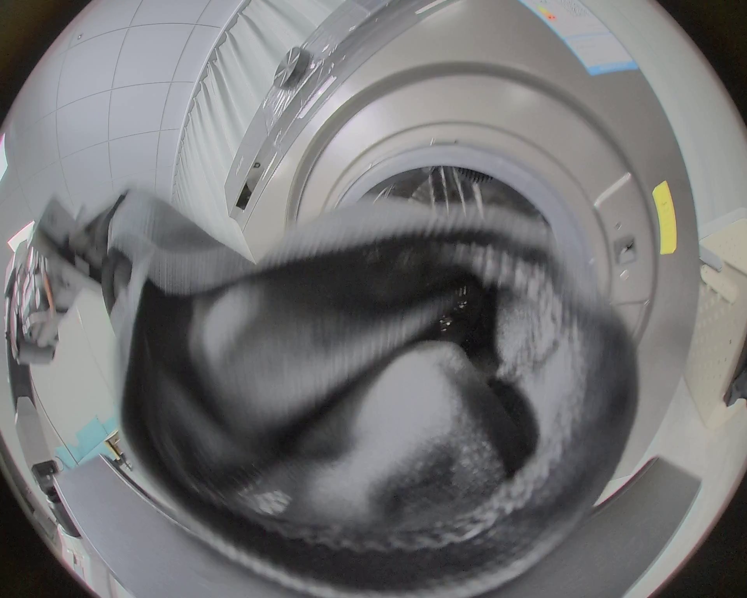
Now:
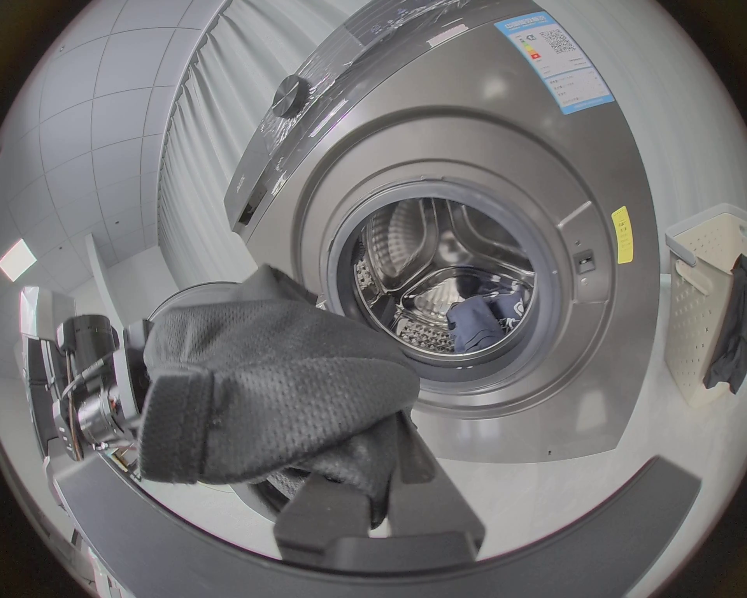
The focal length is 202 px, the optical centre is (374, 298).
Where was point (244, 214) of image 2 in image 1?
[242, 197]
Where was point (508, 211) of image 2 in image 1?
[537, 181]
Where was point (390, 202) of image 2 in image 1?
[395, 173]
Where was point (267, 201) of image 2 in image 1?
[263, 181]
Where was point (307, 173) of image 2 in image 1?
[305, 146]
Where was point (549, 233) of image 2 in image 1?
[585, 211]
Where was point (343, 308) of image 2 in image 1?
hidden
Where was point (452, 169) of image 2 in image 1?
[468, 132]
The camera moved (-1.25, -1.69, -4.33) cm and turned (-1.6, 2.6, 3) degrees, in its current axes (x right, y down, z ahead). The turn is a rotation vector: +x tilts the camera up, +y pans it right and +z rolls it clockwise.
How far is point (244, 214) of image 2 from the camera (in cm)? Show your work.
Match in image 1: (242, 197)
Lens distortion: too large to triangulate
Depth ≈ 32.2 cm
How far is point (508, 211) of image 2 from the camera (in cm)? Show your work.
Match in image 1: (537, 181)
Lens distortion: too large to triangulate
Depth ≈ 16.0 cm
